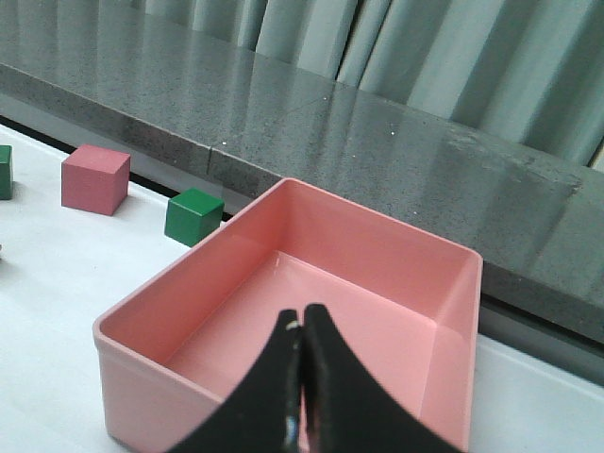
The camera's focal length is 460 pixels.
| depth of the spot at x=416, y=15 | 1.065 m |
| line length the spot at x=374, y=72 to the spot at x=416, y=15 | 0.151 m |
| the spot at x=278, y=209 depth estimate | 0.548 m |
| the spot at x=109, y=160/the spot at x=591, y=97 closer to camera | the spot at x=109, y=160 |
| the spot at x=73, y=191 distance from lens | 0.561 m |
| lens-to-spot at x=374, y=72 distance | 1.123 m |
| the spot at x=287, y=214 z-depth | 0.564 m |
